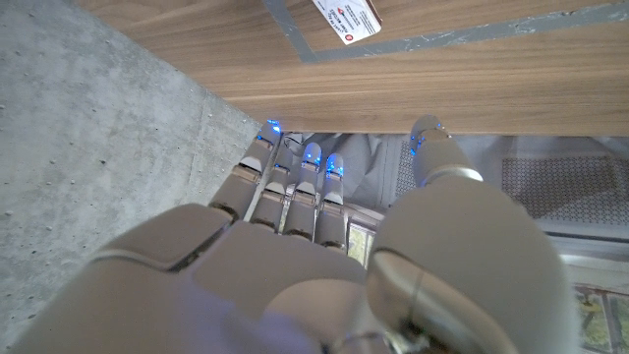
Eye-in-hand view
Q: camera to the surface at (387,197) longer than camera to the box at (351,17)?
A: Yes
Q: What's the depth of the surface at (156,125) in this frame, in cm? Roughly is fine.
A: 33 cm
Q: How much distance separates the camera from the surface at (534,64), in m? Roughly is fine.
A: 0.22 m
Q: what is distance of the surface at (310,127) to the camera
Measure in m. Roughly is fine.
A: 0.52 m
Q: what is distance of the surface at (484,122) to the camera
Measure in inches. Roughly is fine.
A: 14 in
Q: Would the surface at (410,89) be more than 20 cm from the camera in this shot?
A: Yes
